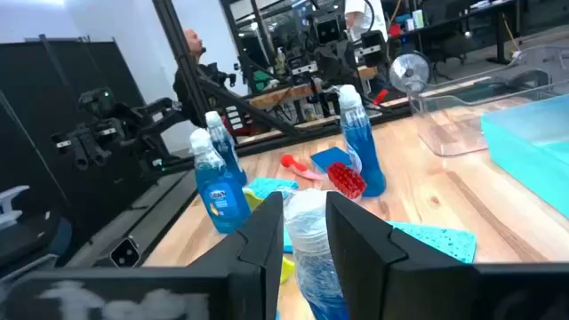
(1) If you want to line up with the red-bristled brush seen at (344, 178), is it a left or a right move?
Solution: right
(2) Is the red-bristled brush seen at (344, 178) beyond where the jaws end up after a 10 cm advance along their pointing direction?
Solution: Yep.
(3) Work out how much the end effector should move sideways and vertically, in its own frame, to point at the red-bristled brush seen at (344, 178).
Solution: 7.8 cm right, then 12.1 cm down.
